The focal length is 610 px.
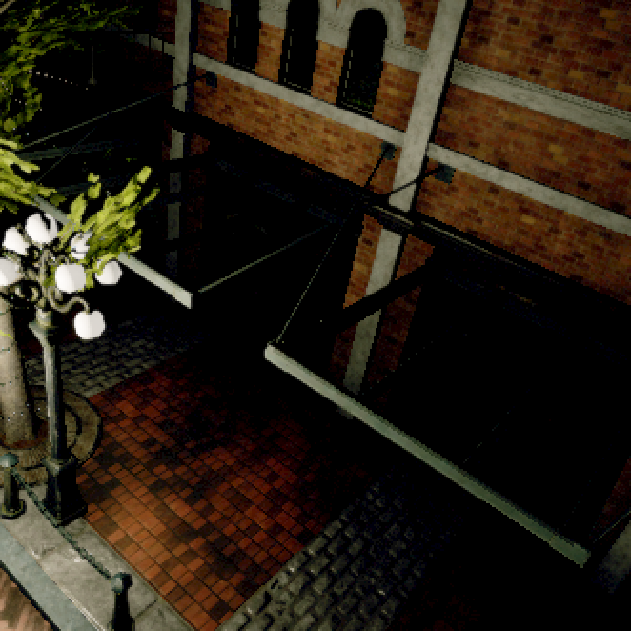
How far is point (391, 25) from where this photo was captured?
22.5 feet

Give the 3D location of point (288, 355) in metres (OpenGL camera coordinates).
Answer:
(-0.23, -0.36, -5.38)

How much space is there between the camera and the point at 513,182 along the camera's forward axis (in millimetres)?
6516

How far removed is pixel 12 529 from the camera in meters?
6.72

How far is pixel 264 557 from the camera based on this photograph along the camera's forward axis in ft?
22.9

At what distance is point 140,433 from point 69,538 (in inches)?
88.9

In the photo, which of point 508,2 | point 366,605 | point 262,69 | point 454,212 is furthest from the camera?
point 262,69

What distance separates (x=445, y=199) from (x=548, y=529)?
409 cm

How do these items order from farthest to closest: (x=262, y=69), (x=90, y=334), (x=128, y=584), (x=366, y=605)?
(x=262, y=69), (x=366, y=605), (x=128, y=584), (x=90, y=334)

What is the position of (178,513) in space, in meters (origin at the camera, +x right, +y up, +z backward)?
(-1.64, -2.38, -7.28)

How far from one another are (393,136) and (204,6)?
11.4 ft

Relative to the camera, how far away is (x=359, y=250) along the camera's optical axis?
27.0 ft

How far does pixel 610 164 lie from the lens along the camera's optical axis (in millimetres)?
5947

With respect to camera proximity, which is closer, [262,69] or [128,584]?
[128,584]

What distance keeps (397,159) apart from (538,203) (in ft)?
5.86

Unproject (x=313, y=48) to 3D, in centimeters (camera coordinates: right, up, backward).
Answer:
(-2, 340, -782)

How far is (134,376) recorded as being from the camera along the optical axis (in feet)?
30.2

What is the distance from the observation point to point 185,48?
28.7ft

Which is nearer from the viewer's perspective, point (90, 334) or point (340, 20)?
point (90, 334)

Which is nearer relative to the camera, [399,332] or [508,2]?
[508,2]

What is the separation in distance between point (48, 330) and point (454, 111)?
15.7ft

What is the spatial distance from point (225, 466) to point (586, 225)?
522cm

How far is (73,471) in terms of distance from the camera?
6659 millimetres
